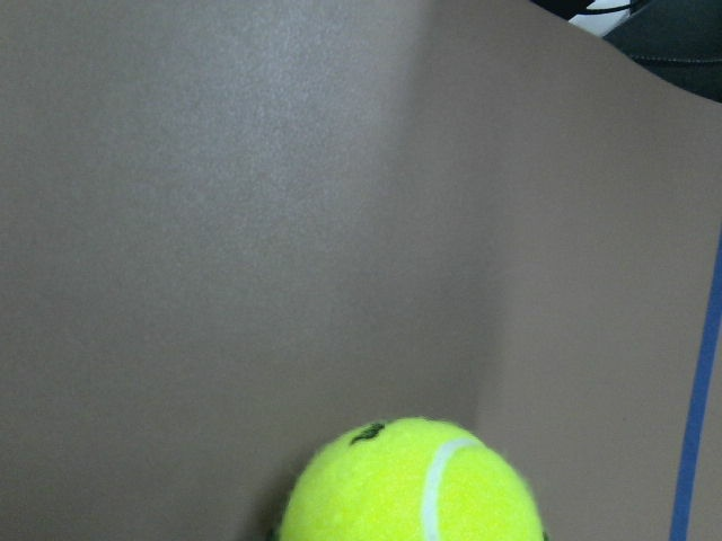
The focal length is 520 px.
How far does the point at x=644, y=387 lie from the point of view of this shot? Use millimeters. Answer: 223 mm.
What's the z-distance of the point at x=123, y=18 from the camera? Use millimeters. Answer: 160 mm.
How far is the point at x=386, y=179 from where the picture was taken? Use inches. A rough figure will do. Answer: 7 in.
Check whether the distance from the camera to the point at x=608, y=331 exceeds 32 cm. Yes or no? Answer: No.
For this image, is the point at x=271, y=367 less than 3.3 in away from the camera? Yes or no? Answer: No.
